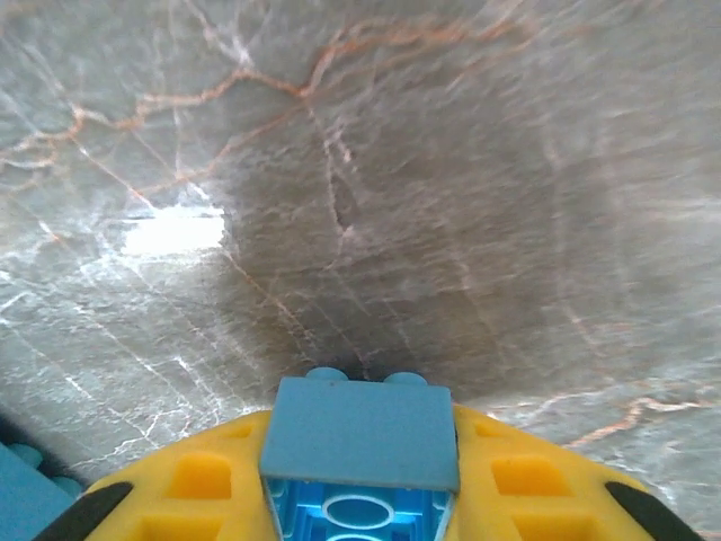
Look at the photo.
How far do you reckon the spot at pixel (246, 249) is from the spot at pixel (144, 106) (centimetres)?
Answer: 2.7 cm
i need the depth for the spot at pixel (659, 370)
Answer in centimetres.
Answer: 9.3 cm
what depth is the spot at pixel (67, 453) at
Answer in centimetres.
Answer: 11.4 cm
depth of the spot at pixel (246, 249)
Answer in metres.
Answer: 0.077 m
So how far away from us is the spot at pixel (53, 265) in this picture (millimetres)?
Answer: 79 mm
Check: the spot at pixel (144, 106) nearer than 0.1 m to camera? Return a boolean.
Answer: true
